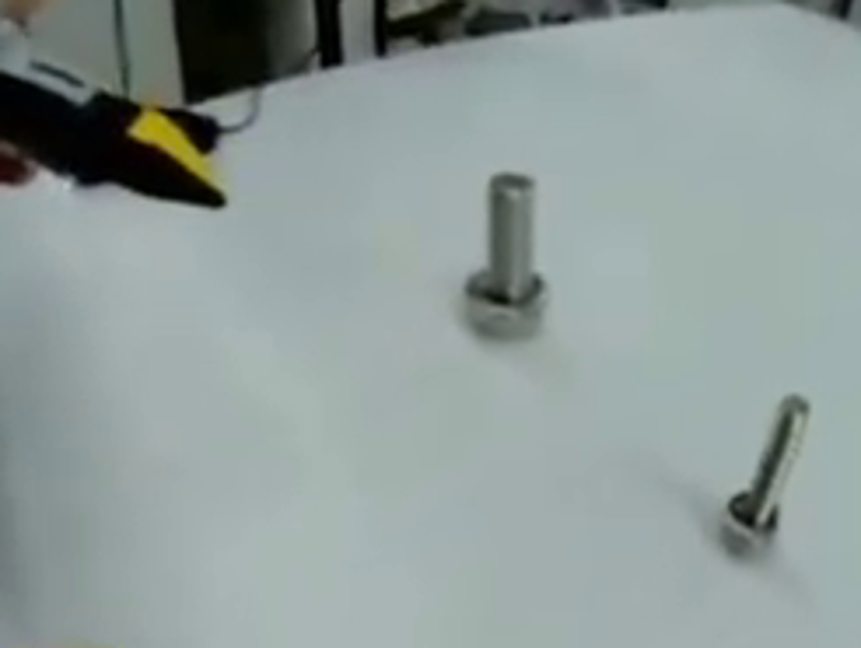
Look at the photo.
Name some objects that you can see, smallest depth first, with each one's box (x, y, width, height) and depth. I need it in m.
metal bolt: [721, 396, 91, 161], 0.221 m
metal bolt: [466, 172, 84, 168], 0.311 m

